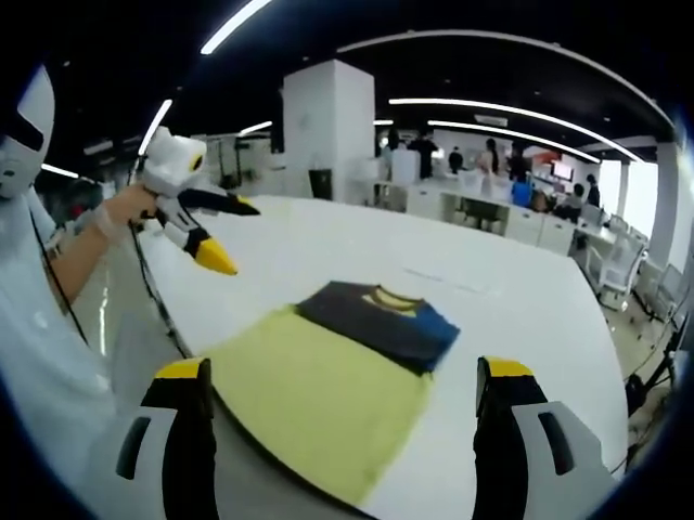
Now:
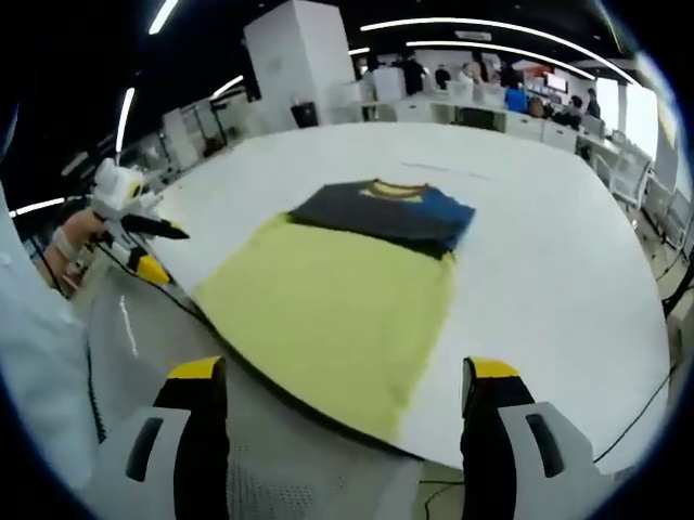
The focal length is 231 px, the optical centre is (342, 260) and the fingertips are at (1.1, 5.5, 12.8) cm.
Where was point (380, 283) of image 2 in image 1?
[367, 391]
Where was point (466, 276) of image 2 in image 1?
[439, 393]
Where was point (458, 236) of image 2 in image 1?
[439, 357]
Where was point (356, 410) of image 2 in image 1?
[335, 482]
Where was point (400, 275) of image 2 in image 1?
[385, 387]
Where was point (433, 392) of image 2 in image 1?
[396, 478]
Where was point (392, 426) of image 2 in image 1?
[362, 496]
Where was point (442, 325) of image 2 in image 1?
[413, 432]
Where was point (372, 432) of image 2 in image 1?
[345, 499]
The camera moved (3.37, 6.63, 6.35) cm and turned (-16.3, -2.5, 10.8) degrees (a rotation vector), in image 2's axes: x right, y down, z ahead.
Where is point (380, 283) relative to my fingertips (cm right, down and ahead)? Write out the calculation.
Match in image 1: (367, 391)
Lens distortion: too large to triangulate
Estimated depth: about 29.1 cm
Right of the camera = (x - centre x) * depth / focal length = (380 - 342) * 29.1 / 231 = 4.8 cm
Down from the camera = (y - centre y) * depth / focal length = (283 - 260) * 29.1 / 231 = 2.9 cm
Offset = (right, down, depth) - fingertips = (4.8, 2.9, 29.1) - (1.1, 5.5, 12.8) = (3.7, -2.6, 16.3) cm
Between the fingers? no
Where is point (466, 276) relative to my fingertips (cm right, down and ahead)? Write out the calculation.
Match in image 1: (439, 393)
Lens distortion: too large to triangulate
Estimated depth: about 26.7 cm
Right of the camera: about 16.1 cm
Down from the camera: about 2.1 cm
Offset = (right, down, depth) - fingertips = (16.1, 2.1, 26.7) - (1.1, 5.5, 12.8) = (15.0, -3.4, 13.9) cm
Between the fingers? no
